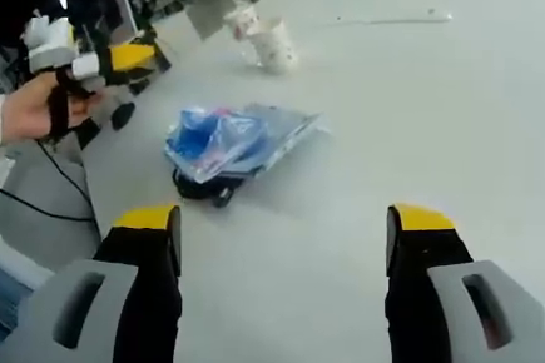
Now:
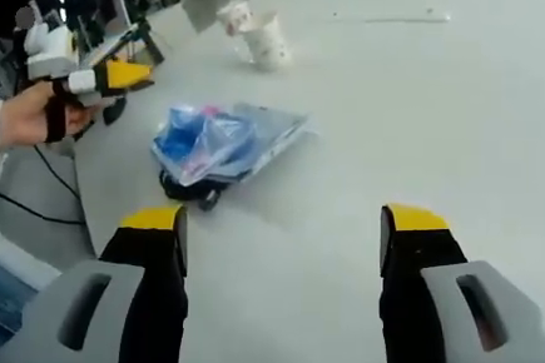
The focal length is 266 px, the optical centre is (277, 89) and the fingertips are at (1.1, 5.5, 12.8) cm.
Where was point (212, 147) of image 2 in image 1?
[226, 144]
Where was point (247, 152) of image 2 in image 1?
[259, 149]
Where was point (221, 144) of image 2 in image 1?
[235, 141]
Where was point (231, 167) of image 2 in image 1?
[244, 163]
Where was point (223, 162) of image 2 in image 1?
[236, 159]
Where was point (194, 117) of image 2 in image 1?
[206, 117]
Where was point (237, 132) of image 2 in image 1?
[250, 129]
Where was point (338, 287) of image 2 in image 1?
[347, 283]
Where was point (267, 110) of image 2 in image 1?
[276, 110]
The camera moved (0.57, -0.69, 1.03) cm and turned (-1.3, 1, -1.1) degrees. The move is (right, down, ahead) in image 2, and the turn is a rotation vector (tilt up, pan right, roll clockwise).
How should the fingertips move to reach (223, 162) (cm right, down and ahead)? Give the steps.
Match in image 1: (236, 159)
Lens distortion: small
Without the rotation = (236, 159) rotated by (1.3, -1, 1.1) degrees = (230, 152)
Shift in y = 152 - 162 = -10 px
Pixels from centre = 152 - 89 = 63 px
Depth = (focal length * move down - pixels from centre * move ahead) / shift = (266 * (-0.69) - 63 * 1.03) / (-10) = (-183.54 - 64.89) / (-10) = -248.43 / (-10) = 24.8 cm
Right of the camera ~ -5.3 cm
Down from the camera ~ 7.1 cm
Offset = (right, down, depth) - fingertips = (-5.3, 7.1, 24.8) - (1.1, 5.5, 12.8) = (-6.4, 1.6, 12.0) cm
Would closing now pinch that exact spot? no
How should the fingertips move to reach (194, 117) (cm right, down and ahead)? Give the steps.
Match in image 1: (206, 117)
Lens distortion: small
Without the rotation = (206, 117) rotated by (1.3, -1, 1.1) degrees = (201, 110)
Shift in x = 201 - 194 = 7 px, too small to triangulate
Depth ~ 32.4 cm
Right of the camera ~ -10.5 cm
Down from the camera ~ 3.5 cm
Offset = (right, down, depth) - fingertips = (-10.5, 3.5, 32.4) - (1.1, 5.5, 12.8) = (-11.6, -2.0, 19.6) cm
Would closing now pinch that exact spot? no
